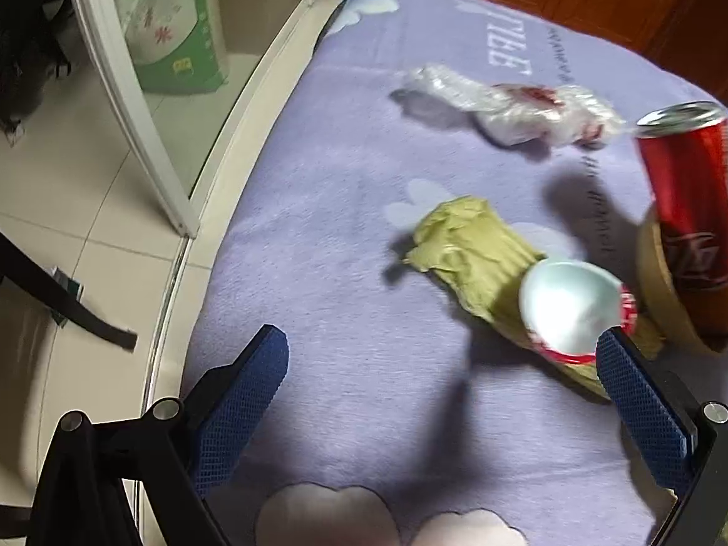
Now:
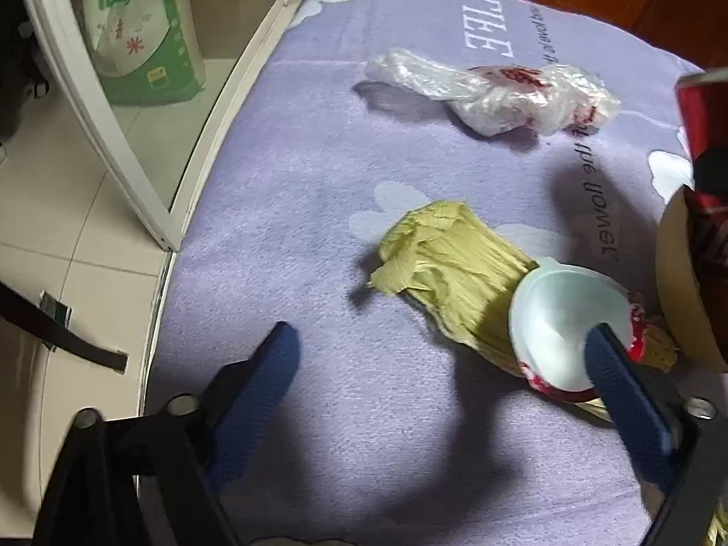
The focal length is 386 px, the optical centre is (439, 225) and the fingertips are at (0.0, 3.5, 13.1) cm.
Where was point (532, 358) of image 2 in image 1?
[539, 334]
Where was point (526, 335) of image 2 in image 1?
[533, 315]
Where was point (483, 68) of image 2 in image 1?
[506, 85]
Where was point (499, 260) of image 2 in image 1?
[512, 251]
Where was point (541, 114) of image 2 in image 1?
[554, 129]
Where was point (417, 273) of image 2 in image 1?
[446, 255]
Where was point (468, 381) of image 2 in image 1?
[482, 350]
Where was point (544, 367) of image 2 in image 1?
[548, 342]
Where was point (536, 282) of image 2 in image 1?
[543, 271]
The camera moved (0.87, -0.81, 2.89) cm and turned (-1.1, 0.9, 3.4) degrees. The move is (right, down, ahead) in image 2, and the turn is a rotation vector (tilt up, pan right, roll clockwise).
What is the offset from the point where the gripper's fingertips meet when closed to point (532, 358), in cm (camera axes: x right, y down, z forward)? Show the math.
Same point in image 1: (539, 334)
Lens distortion: too large to triangulate
Estimated depth ≈ 12.0 cm
Right of the camera ≈ 3.1 cm
Down from the camera ≈ 4.4 cm
Offset = (right, down, depth) - fingertips = (3.1, 4.4, 12.0) - (0.0, 3.5, 13.1) = (3.1, 0.9, -1.1) cm
Between the fingers? maybe
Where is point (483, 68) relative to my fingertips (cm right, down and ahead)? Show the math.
Same point in image 1: (506, 85)
Lens distortion: small
Without the rotation = (506, 85) rotated by (1.1, -0.9, -3.4) degrees = (492, 73)
Parallax in x = 492 - 483 = 9 px, too small to triangulate
Estimated depth ≈ 20.5 cm
Right of the camera ≈ 2.5 cm
Down from the camera ≈ -8.9 cm
Offset = (right, down, depth) - fingertips = (2.5, -8.9, 20.5) - (0.0, 3.5, 13.1) = (2.5, -12.4, 7.4) cm
Between the fingers? no
